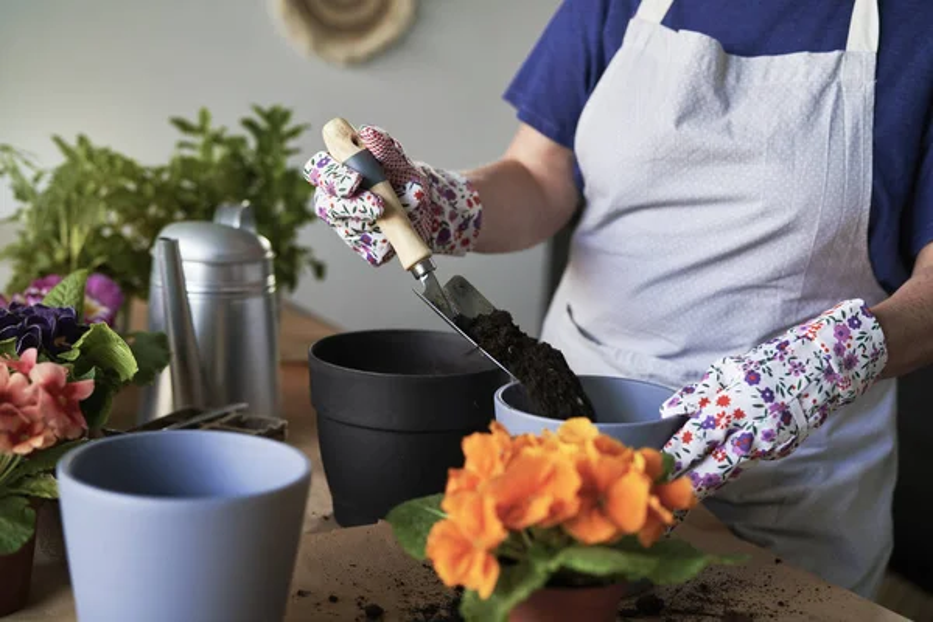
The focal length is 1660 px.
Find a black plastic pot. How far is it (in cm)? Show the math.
Pixel: (395, 414)
Opposite edges: (335, 518), (456, 335)
Size in the image = √((456 - 335)² + (518 - 335)²) = 219 px
Actual size ≈ 18.7 cm
Distance = focal length × actual size / size in the image = 1660 × 18.7 / 219 = 141.7 cm
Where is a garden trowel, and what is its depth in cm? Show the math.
Pixel: (406, 237)
Opposite edges: (328, 122), (509, 373)
Size in the image = √((509 - 328)² + (373 - 122)²) = 309 px
Actual size ≈ 27.5 cm
Distance = focal length × actual size / size in the image = 1660 × 27.5 / 309 = 147.7 cm
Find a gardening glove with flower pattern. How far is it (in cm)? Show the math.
Pixel: (773, 395)
Opposite edges: (675, 461), (879, 325)
Size in the image = √((879 - 675)² + (461 - 325)²) = 245 px
Actual size ≈ 20.7 cm
Distance = focal length × actual size / size in the image = 1660 × 20.7 / 245 = 140.3 cm
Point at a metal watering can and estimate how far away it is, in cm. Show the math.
Pixel: (215, 316)
Opposite edges: (215, 406), (218, 207)
Size in the image = √((218 - 215)² + (406 - 207)²) = 199 px
Actual size ≈ 20.3 cm
Distance = focal length × actual size / size in the image = 1660 × 20.3 / 199 = 169.3 cm
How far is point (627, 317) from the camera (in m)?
1.935
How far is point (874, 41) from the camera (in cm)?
181.6
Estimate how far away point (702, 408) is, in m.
1.356
